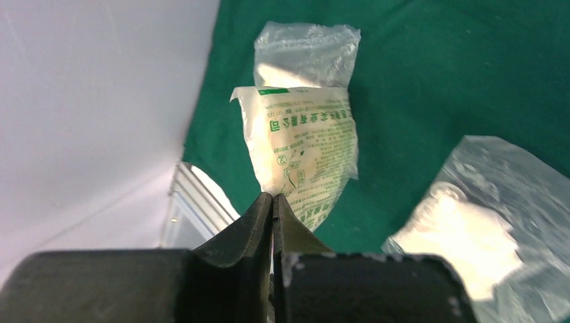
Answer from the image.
Depth-wise, of pixel (374, 251) and pixel (19, 95), the nearer is pixel (19, 95).
The distance from pixel (478, 223) to pixel (374, 251) is 9.3 cm.
Between pixel (478, 223) and pixel (540, 182), the one that comes first in depth is pixel (540, 182).
Measured from the camera, pixel (305, 204) is 15.8 cm away.
The estimated depth of pixel (35, 86) from the camera is 19.9 cm.
Pixel (35, 86) and pixel (305, 204) are 20.2 cm apart.
The estimated depth of pixel (383, 131) from the camera is 21.5 cm.
